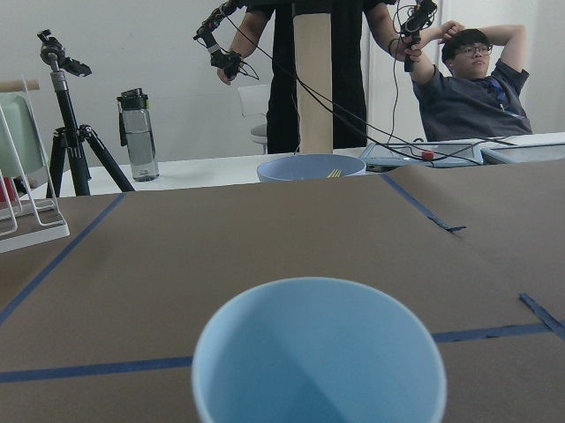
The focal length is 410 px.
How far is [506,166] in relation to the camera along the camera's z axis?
64.9 centimetres

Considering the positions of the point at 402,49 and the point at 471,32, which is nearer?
the point at 402,49

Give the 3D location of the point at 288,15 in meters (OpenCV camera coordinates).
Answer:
(0.015, -0.582, 1.202)

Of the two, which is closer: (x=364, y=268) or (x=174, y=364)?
(x=174, y=364)

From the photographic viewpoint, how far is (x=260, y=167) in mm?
760

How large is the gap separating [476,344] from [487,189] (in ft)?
1.102

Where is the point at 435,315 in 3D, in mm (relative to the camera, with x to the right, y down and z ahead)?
(110, 74, 297)

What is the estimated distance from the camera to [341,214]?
494 millimetres

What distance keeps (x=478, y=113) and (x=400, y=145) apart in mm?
782

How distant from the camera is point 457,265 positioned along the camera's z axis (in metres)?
0.362

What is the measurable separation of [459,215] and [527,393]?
271mm

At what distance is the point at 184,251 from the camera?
0.422 metres

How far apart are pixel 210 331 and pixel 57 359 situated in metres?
0.159

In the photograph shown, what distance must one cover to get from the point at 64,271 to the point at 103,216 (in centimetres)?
15.2

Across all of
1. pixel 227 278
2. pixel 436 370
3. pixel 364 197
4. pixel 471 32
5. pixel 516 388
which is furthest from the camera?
pixel 471 32

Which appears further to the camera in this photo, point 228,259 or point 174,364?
point 228,259

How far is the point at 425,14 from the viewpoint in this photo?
115.8cm

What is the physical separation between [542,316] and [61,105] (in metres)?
0.774

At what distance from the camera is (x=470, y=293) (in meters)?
0.321

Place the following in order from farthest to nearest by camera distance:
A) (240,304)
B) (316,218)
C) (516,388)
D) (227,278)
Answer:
1. (316,218)
2. (227,278)
3. (516,388)
4. (240,304)

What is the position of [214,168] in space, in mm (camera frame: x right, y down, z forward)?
(-198, -130, 1179)

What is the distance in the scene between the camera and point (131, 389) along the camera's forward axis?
247 millimetres

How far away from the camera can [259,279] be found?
360mm
